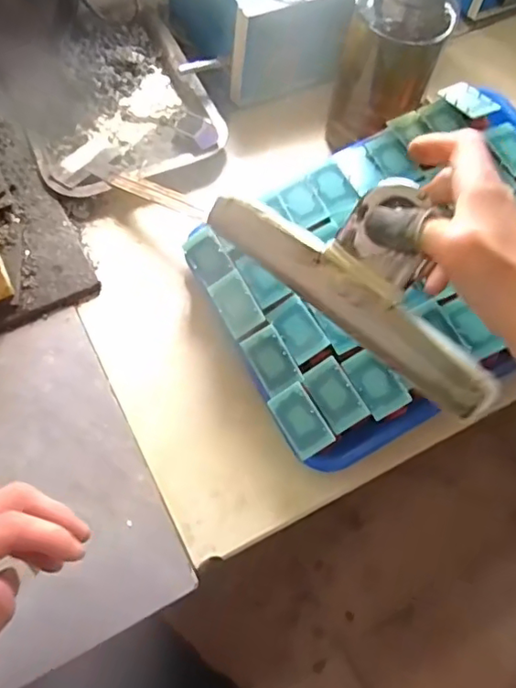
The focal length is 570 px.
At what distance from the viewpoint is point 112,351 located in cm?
48.9

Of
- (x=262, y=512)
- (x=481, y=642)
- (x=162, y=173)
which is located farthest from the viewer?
(x=481, y=642)

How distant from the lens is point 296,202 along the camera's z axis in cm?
48.6

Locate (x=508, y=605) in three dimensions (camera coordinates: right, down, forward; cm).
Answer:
(41.1, 43.0, 97.2)

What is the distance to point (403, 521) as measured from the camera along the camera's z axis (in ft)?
3.63

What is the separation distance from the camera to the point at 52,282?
0.50 m

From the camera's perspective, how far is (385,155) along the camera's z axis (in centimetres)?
49.9

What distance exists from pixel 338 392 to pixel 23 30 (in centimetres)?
54.6

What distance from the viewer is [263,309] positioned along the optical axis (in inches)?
17.70

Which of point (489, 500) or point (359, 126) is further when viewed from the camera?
point (489, 500)

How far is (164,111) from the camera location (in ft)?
1.98

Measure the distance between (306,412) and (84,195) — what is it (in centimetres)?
29.9

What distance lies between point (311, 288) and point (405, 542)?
0.84 meters

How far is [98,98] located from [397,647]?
3.391 ft

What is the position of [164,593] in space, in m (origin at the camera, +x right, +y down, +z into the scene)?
(-0.068, 0.179, 0.413)

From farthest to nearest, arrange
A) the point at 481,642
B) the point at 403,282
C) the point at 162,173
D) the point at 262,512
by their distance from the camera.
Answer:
1. the point at 481,642
2. the point at 162,173
3. the point at 262,512
4. the point at 403,282

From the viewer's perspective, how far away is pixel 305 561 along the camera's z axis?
3.554 feet

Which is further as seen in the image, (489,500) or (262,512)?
(489,500)

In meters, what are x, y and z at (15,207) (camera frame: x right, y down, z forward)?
(-0.222, -0.125, 0.514)

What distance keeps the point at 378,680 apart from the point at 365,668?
0.03 m

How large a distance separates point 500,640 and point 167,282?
850 millimetres

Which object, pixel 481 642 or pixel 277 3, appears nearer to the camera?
pixel 277 3

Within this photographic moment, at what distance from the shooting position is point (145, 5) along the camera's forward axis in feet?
2.21
